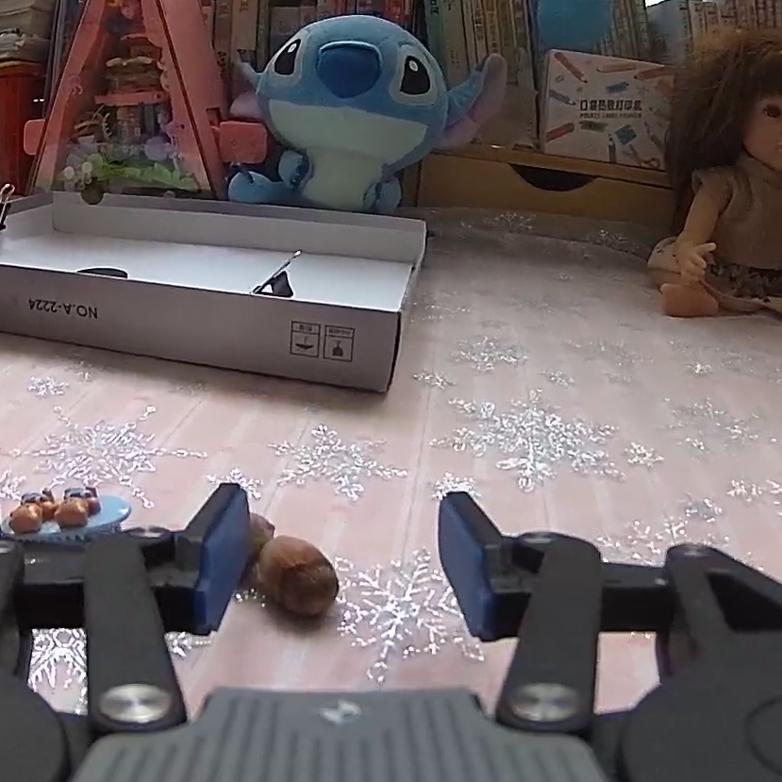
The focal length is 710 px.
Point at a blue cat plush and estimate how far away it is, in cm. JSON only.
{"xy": [354, 100], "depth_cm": 48.5}
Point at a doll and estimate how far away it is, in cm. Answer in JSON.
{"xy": [768, 156], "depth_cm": 44.8}
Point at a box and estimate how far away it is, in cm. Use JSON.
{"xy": [187, 266], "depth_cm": 45.4}
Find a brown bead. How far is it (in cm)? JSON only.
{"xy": [296, 577], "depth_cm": 16.4}
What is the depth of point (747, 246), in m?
0.473
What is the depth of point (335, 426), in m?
0.260
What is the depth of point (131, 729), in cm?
5.3
